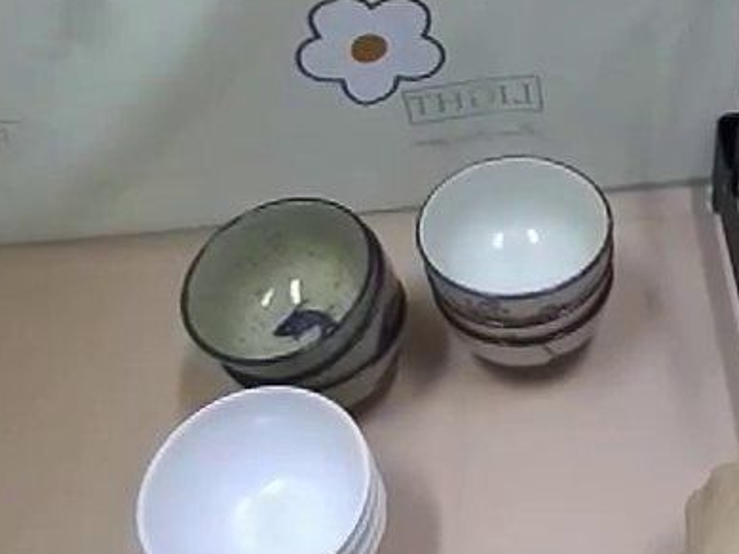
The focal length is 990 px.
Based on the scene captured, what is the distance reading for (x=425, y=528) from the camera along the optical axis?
0.588 meters

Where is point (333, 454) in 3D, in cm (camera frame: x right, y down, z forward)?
(-1.7, 9.0, 51.6)

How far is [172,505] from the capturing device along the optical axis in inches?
20.50

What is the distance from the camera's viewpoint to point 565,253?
1.956 ft

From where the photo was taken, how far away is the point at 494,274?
603 millimetres

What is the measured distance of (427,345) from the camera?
0.669m

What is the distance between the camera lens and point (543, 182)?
0.604 m

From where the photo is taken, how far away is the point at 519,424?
24.51 inches

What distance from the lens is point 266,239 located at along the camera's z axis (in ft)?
2.131

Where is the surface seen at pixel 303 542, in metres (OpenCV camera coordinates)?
(-0.030, 0.131, 0.507)

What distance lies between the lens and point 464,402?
0.642 metres

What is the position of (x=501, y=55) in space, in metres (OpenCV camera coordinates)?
(0.084, -0.141, 0.637)
